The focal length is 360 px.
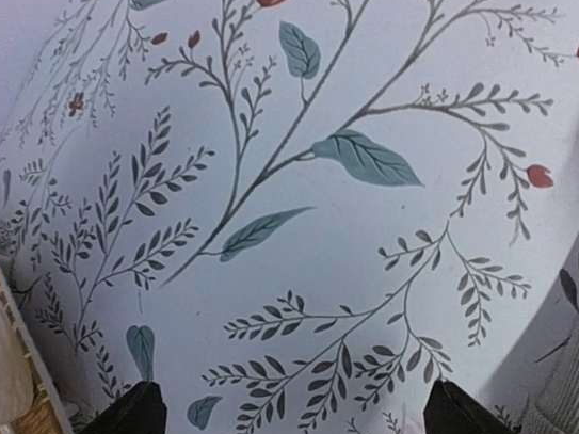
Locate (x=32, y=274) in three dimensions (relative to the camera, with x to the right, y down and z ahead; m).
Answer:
(-0.160, 0.035, 0.186)

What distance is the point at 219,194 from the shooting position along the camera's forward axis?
0.467 ft

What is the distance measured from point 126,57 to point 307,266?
145mm

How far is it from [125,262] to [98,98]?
9.2 centimetres

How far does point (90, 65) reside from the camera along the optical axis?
7.08 inches

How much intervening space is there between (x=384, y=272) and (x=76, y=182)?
0.533 feet

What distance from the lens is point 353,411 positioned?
11.9cm

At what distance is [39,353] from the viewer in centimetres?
18.2

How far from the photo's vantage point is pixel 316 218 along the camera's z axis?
129 millimetres

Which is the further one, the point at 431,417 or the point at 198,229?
the point at 198,229

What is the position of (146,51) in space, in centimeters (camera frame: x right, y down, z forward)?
(-7.3, -8.5, 16.4)

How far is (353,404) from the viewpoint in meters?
0.12

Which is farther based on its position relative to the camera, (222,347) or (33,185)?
(33,185)

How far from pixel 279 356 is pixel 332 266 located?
0.132 feet

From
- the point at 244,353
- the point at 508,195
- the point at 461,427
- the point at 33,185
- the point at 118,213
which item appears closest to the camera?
the point at 461,427

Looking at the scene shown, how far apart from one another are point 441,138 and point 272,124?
0.06 metres

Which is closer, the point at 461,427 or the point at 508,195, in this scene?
the point at 461,427

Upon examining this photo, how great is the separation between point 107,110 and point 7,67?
0.12 metres

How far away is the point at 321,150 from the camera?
129mm

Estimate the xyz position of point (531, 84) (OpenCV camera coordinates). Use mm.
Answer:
(86, -48, 104)

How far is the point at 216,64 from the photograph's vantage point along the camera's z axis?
148 mm

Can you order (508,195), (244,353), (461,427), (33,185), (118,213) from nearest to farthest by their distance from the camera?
1. (461,427)
2. (508,195)
3. (244,353)
4. (118,213)
5. (33,185)

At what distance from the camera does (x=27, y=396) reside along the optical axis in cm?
16.2
